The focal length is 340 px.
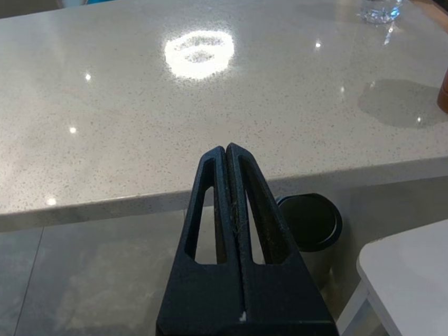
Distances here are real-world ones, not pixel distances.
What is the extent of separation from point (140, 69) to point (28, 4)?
188.6 cm

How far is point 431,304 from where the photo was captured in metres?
0.387

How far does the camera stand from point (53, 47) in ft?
2.068

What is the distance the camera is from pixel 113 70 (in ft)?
1.844

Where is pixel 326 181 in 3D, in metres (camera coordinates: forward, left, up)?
(0.408, -0.120, -0.016)

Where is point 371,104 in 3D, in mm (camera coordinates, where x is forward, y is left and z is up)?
(468, -198, 86)

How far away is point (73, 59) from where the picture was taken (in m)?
0.597

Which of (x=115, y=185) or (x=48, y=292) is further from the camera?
(x=48, y=292)

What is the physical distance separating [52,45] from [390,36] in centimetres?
61.7

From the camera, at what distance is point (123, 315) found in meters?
1.065

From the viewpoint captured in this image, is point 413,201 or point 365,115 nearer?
point 365,115

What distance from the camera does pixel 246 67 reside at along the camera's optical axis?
1.771ft

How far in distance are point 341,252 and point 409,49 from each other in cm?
64.1

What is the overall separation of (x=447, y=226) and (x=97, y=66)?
22.95 inches

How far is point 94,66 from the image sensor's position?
0.572 metres

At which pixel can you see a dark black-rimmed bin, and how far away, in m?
(308, 221), 0.937 m

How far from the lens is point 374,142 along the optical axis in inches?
16.70

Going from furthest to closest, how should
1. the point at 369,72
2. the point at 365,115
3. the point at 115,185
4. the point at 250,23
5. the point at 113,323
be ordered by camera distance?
the point at 113,323, the point at 250,23, the point at 369,72, the point at 365,115, the point at 115,185
